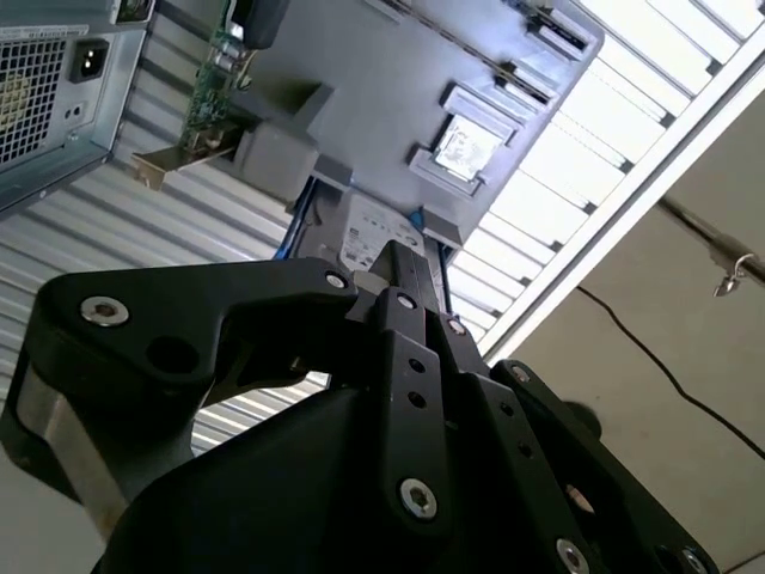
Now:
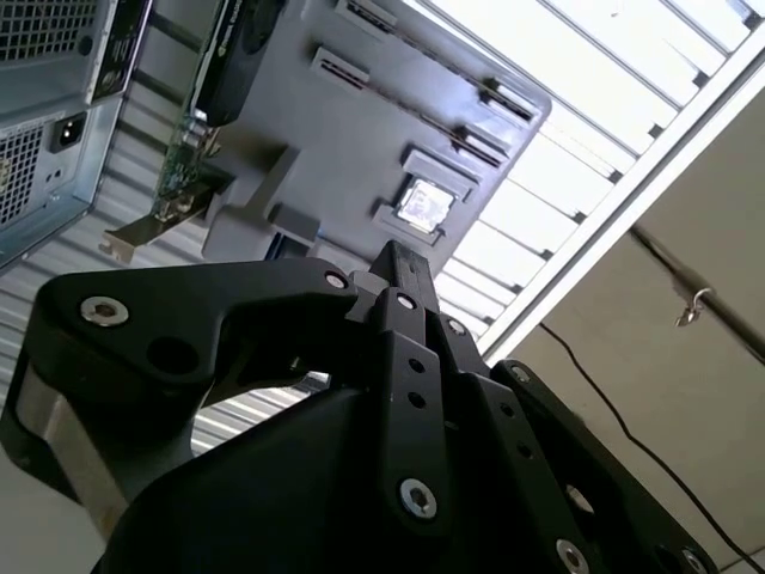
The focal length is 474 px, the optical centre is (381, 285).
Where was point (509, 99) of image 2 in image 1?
[562, 25]
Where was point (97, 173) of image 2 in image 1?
[117, 118]
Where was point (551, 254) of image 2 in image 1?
[595, 207]
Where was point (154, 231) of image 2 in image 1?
[184, 160]
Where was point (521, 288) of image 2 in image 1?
[561, 246]
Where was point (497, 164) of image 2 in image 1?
[546, 100]
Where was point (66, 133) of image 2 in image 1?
[87, 63]
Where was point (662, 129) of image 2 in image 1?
[721, 65]
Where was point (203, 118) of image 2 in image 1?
[239, 36]
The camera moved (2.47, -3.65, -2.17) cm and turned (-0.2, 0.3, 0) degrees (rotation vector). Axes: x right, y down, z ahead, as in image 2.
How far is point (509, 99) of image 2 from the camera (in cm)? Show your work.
Match in image 1: (562, 25)
Lens distortion: small
Corrected for the turn = (562, 25) rotated by (0.2, -0.3, 0) degrees = (560, 23)
Parallax in y = 23 - 99 = -76 px
Pixels from centre = 23 - 285 = -262 px
Depth = (focal length * move down - pixels from centre * move ahead) / parallax = (474 * (-3.65) - (-262) * (-2.17)) / (-76) = (-1730.1 - 568.54) / (-76) = -2298.64 / (-76) = 30.2 cm
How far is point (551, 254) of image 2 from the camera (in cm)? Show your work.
Match in image 1: (595, 207)
Lens distortion: small
Corrected for the turn = (595, 207) rotated by (0.2, -0.3, 0) degrees = (592, 205)
Parallax in y = 205 - 254 = -49 px
Pixels from centre = 205 - 285 = -80 px
Depth = (focal length * move down - pixels from centre * move ahead) / parallax = (474 * (-3.65) - (-80) * (-2.17)) / (-49) = (-1730.1 - 173.6) / (-49) = -1903.7 / (-49) = 38.9 cm
